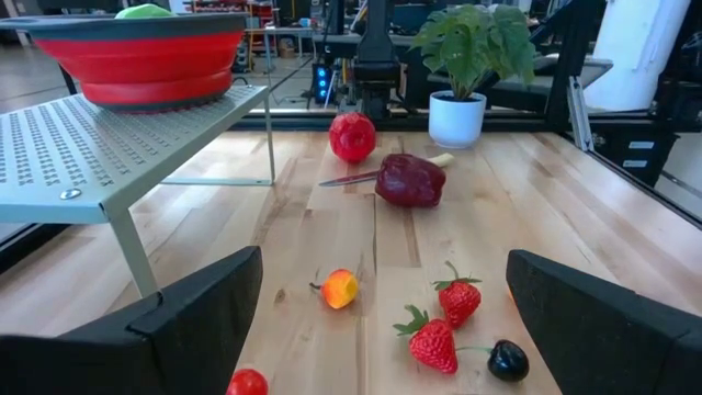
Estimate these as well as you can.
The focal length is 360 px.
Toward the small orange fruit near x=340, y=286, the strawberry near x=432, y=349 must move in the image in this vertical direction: up.
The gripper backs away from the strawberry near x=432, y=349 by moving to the left.
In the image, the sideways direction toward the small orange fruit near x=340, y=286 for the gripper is left.
